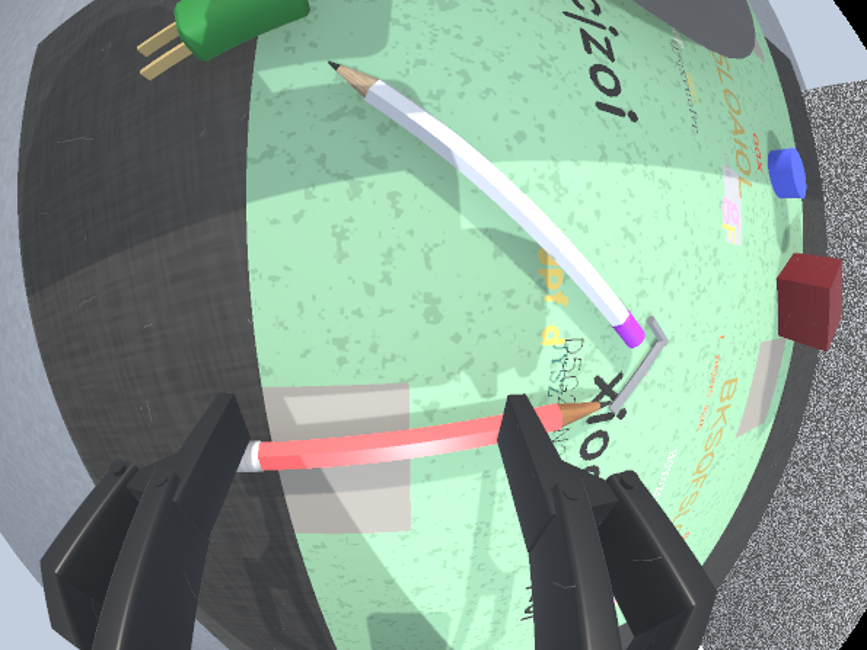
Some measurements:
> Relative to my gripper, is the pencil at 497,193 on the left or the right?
Right.
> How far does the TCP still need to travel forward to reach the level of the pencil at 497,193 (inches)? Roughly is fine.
Approx. 1 in.
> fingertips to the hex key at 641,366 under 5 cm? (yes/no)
No.
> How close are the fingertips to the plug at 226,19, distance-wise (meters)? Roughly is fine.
Approx. 0.13 m.
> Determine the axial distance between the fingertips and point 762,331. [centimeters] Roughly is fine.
Approx. 4 cm.
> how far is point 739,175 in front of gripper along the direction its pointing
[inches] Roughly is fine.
Approx. 2 in.
